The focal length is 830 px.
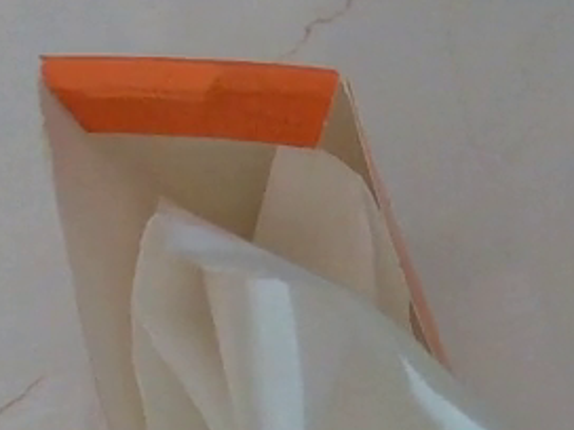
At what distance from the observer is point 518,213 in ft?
0.878

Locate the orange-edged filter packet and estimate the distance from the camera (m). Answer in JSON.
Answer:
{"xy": [188, 100], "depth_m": 0.141}

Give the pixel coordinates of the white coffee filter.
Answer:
(304,416)

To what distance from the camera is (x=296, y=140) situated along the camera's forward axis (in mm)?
145

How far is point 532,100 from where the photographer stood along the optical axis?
28.0 centimetres

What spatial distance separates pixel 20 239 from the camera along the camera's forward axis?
0.268m

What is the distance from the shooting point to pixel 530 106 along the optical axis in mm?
279

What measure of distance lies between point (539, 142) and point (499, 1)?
0.053m

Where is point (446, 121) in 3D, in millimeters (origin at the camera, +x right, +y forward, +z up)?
(53, 278, 30)

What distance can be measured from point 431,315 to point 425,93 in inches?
2.96

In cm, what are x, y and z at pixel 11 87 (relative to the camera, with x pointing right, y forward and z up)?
(-9.2, 28.5, 4.2)

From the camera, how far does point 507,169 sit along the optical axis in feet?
0.894

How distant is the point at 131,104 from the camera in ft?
0.466

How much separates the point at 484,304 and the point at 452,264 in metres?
0.016

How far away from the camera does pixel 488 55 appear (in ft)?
0.936
